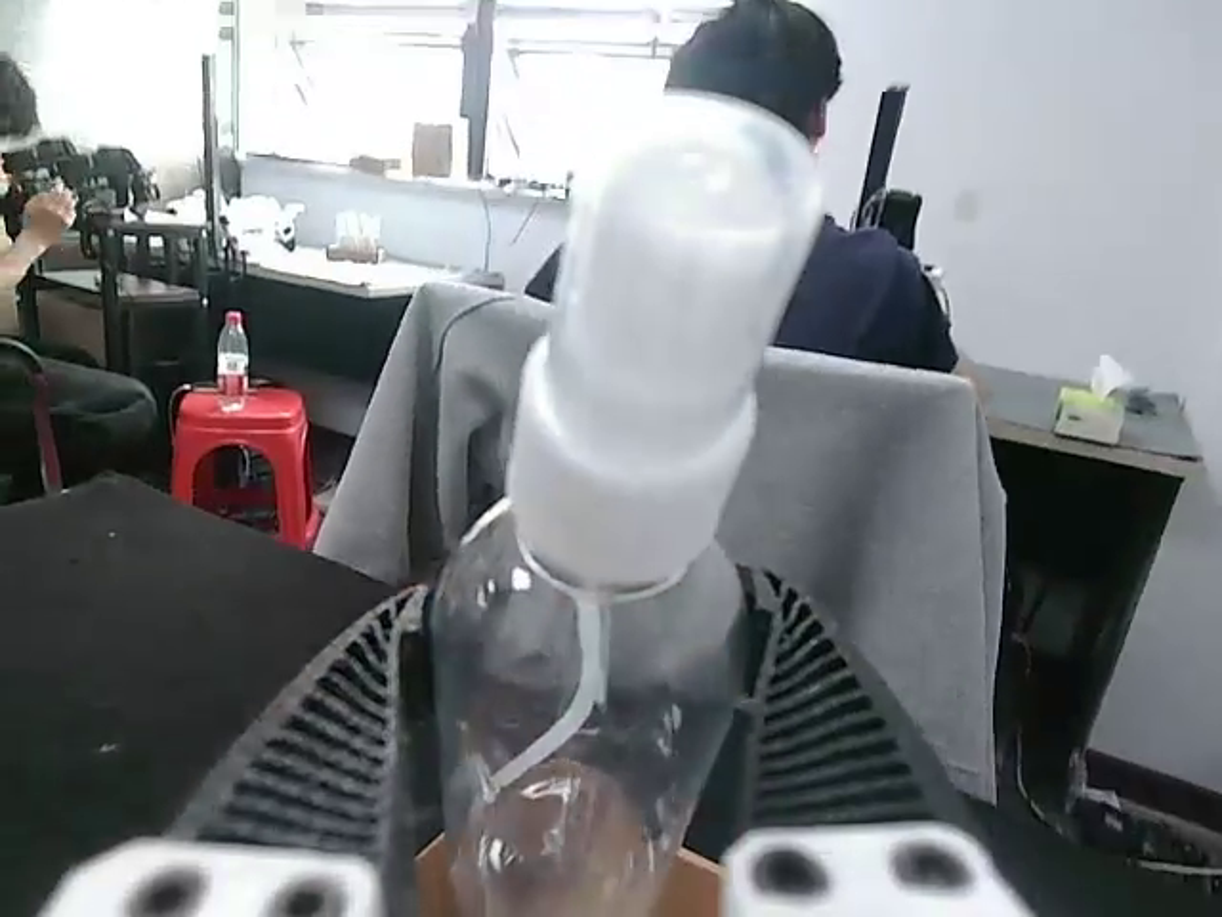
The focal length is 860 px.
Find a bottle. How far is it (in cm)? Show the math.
Position in the image: (231, 344)
Endpoints: (232, 312), (232, 409)
Size in pixels = 409 - 312 = 97 px
Actual size ~ 13.3 cm
Distance from the camera = focal length * actual size / size in pixels = 860 * 13.3 / 97 = 117.9 cm
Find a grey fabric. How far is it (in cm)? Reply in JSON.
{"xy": [867, 497], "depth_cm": 48.1}
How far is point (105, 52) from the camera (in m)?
1.560
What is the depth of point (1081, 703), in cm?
106.5
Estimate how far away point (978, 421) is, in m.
0.468
